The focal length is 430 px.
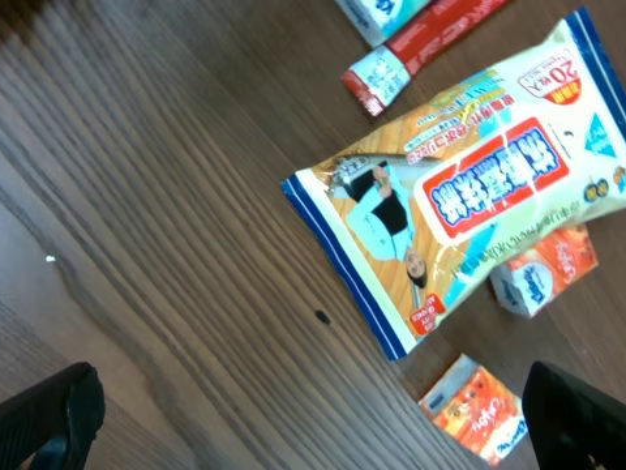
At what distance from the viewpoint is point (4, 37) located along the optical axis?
0.220 m

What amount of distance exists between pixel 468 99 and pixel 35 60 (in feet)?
0.826

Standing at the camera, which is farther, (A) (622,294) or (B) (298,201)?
(A) (622,294)

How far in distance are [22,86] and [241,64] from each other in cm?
11.9

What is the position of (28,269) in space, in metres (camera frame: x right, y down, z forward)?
(-0.161, 0.020, 0.237)

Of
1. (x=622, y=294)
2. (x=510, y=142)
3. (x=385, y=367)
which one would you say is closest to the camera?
(x=510, y=142)

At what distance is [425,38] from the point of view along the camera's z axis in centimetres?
26.6

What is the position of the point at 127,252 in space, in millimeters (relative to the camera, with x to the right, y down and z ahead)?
(-110, 10, 249)

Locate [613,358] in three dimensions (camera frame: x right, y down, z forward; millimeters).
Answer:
(257, 105, 357)

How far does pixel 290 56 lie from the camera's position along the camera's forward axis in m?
0.259

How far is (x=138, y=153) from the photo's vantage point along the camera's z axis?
0.801 feet

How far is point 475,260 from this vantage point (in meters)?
0.267

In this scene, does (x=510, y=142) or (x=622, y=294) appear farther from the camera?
(x=622, y=294)

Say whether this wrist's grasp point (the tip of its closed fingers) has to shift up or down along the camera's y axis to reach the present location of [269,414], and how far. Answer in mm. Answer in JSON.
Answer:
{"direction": "down", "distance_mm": 87}

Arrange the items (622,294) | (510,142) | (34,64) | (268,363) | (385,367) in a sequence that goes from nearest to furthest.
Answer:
1. (34,64)
2. (510,142)
3. (268,363)
4. (385,367)
5. (622,294)

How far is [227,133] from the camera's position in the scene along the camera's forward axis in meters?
0.255

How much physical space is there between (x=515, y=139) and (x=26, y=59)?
0.282 m

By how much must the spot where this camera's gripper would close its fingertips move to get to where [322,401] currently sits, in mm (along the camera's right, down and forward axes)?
(8, 82, 198)

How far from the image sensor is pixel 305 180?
25.5cm

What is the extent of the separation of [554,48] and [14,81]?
322mm

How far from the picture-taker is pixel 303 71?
261 millimetres

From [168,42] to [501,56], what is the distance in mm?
221

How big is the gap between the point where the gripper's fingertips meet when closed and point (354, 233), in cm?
16.7

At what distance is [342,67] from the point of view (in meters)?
0.267

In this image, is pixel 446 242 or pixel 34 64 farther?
pixel 446 242

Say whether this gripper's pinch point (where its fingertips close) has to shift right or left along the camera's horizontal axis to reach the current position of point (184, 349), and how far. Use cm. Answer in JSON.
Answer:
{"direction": "left", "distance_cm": 8.0}

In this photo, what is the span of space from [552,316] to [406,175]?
18.1 cm
